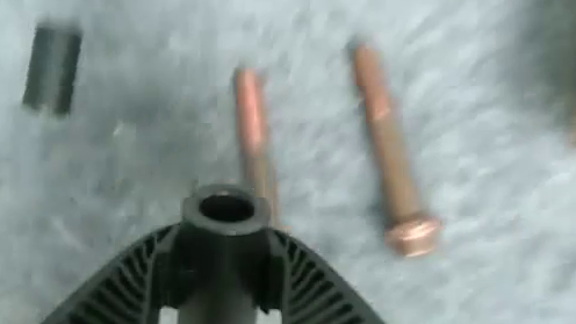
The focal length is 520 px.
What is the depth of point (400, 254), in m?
0.180
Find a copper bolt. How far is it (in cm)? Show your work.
Pixel: (412, 234)
Edges: (385, 81), (417, 254)
Apparent size = sqrt((417 - 385)**2 + (254 - 81)**2) = 176 px
Actual size ~ 6.2 cm
Distance from the camera = focal length * actual size / apparent size = 520 * 6.2 / 176 = 18.3 cm
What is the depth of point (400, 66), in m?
0.191
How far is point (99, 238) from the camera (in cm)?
20.6
